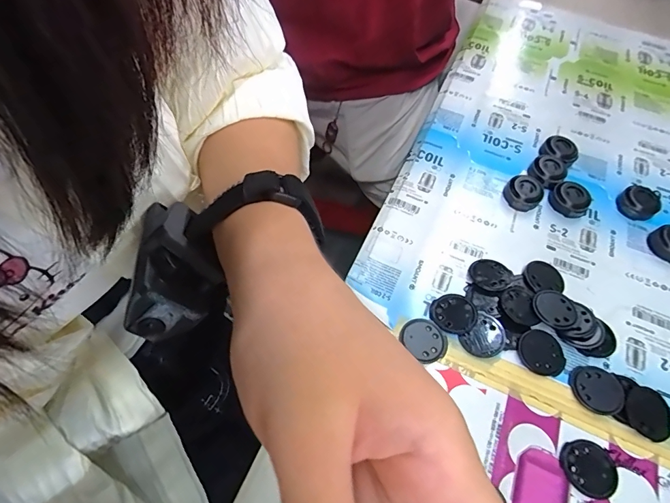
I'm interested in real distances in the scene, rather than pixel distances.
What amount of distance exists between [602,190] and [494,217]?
0.352 feet

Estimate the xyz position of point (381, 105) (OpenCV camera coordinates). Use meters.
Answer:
(0.080, -0.251, 0.679)

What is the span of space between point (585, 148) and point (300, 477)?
1.324ft

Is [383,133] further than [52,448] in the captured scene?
Yes

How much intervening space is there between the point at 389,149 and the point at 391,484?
643 mm

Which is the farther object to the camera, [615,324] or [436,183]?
[436,183]

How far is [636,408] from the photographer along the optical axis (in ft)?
0.81

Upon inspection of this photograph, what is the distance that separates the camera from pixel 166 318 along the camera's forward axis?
172 mm

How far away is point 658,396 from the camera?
25.1 cm

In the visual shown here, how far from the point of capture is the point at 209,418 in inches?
13.31

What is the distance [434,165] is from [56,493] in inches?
14.64

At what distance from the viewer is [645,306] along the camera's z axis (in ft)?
0.93

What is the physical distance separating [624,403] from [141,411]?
1.019 feet

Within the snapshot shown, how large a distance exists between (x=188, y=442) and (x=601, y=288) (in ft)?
1.13

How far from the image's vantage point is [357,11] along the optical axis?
594 millimetres

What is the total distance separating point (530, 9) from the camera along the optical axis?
505 mm

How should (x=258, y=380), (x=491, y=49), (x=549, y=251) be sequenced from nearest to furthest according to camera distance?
(x=258, y=380), (x=549, y=251), (x=491, y=49)

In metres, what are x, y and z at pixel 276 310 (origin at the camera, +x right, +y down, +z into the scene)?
(-0.017, 0.017, 0.111)

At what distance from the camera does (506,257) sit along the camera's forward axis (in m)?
0.30

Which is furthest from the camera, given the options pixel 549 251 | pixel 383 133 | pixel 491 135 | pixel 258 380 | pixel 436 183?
pixel 383 133

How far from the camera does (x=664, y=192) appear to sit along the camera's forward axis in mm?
345

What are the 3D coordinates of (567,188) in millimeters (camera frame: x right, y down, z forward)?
(191, -52, 325)

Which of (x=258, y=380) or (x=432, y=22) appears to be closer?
(x=258, y=380)
